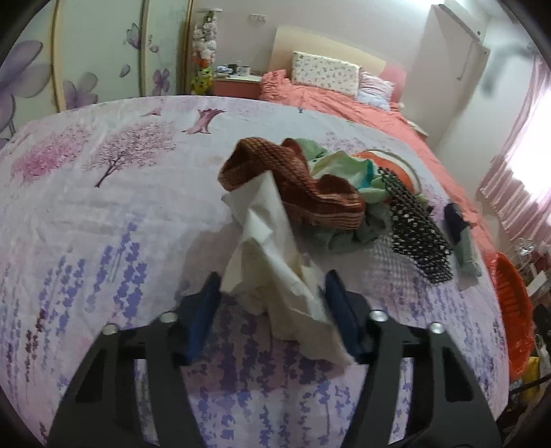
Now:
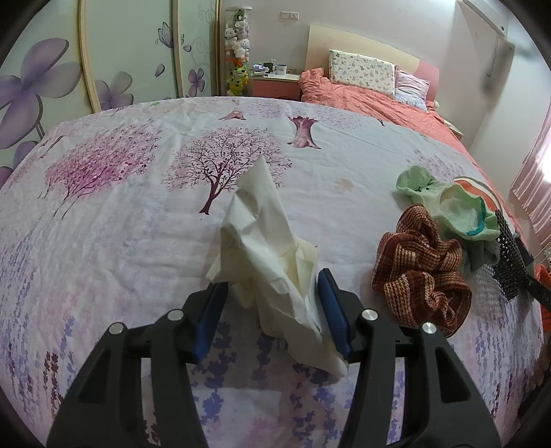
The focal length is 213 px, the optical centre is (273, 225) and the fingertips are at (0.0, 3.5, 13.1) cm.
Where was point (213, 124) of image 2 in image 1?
[134, 120]
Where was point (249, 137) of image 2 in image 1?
[154, 129]
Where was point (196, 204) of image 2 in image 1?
[95, 181]
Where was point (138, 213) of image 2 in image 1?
[60, 189]
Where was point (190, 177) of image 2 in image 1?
[98, 162]
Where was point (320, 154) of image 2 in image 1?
[206, 138]
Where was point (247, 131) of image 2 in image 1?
[155, 125]
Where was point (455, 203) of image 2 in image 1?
[336, 169]
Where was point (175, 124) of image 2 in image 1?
[108, 122]
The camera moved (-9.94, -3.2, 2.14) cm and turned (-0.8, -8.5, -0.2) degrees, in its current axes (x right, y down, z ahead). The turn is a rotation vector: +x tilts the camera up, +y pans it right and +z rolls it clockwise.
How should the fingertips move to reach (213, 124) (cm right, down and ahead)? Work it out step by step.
Match in image 1: (134, 120)
Lens distortion: too large to triangulate
Depth: about 25.6 cm
Right of the camera: about -8.2 cm
Down from the camera: about -13.7 cm
Offset = (right, down, depth) - fingertips = (-8.2, -13.7, 25.6) - (0.0, 3.5, 13.1) = (-8.2, -17.2, 12.5) cm
Between the fingers? no
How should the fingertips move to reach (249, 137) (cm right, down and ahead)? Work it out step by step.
Match in image 1: (154, 129)
Lens distortion: too large to triangulate
Depth: about 23.7 cm
Right of the camera: about -2.9 cm
Down from the camera: about -10.5 cm
Offset = (right, down, depth) - fingertips = (-2.9, -10.5, 23.7) - (0.0, 3.5, 13.1) = (-2.9, -14.0, 10.6) cm
Between the fingers? no
